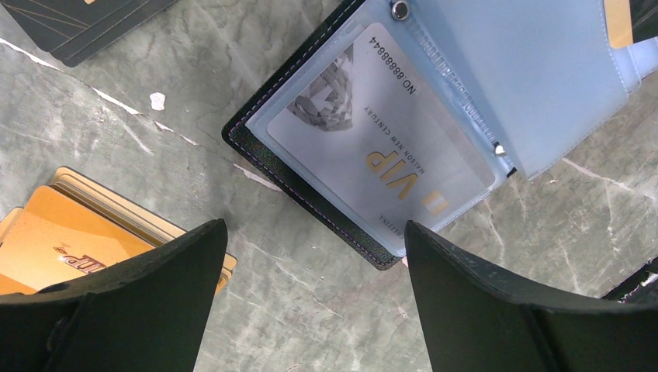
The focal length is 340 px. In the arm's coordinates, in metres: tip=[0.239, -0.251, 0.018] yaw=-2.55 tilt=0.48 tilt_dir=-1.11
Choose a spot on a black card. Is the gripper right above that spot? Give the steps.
Black card: at (53, 19)
Where the gripper would land: (314, 222)
Gap right in the picture ≈ -0.084 m
Gap up in the picture ≈ 0.082 m
Picture right, in the arm's axes = (cos(yaw), sin(yaw)) = (cos(-2.55), sin(-2.55)) = (-0.830, -0.558)
Picture up, in the arm's axes = (-sin(yaw), cos(yaw)) = (0.558, -0.830)
Move = gap right * picture right + gap up * picture up = -0.084 * (-0.830, -0.558) + 0.082 * (0.558, -0.830) = (0.115, -0.021) m
New position = tip + move = (0.239, -0.251) + (0.115, -0.021) = (0.354, -0.272) m
Length of the move = sqrt(0.115^2 + (-0.021)^2) = 0.117 m
Lined up (within 0.02 m)? 0.117 >= 0.02, so no
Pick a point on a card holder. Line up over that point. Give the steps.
Card holder: at (364, 128)
Where the gripper would land: (314, 222)
Gap right in the picture ≈ 0.018 m
Gap up in the picture ≈ 0.045 m
Picture right, in the arm's axes = (cos(yaw), sin(yaw)) = (cos(-2.55), sin(-2.55)) = (-0.830, -0.558)
Picture up, in the arm's axes = (-sin(yaw), cos(yaw)) = (0.558, -0.830)
Move = gap right * picture right + gap up * picture up = 0.018 * (-0.830, -0.558) + 0.045 * (0.558, -0.830) = (0.010, -0.047) m
New position = tip + move = (0.239, -0.251) + (0.010, -0.047) = (0.249, -0.298) m
Length of the move = sqrt(0.010^2 + (-0.047)^2) = 0.048 m
Already lined up (within 0.02 m)? 0.048 >= 0.02, so no
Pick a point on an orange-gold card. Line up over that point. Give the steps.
Orange-gold card: at (62, 243)
Where the gripper would land: (314, 222)
Gap right in the picture ≈ -0.111 m
Gap up in the picture ≈ -0.006 m
Picture right, in the arm's axes = (cos(yaw), sin(yaw)) = (cos(-2.55), sin(-2.55)) = (-0.830, -0.558)
Picture up, in the arm's axes = (-sin(yaw), cos(yaw)) = (0.558, -0.830)
Move = gap right * picture right + gap up * picture up = -0.111 * (-0.830, -0.558) + (-0.006) * (0.558, -0.830) = (0.089, 0.067) m
New position = tip + move = (0.239, -0.251) + (0.089, 0.067) = (0.328, -0.184) m
Length of the move = sqrt(0.089^2 + 0.067^2) = 0.111 m
Already lined up (within 0.02 m)? 0.111 >= 0.02, so no
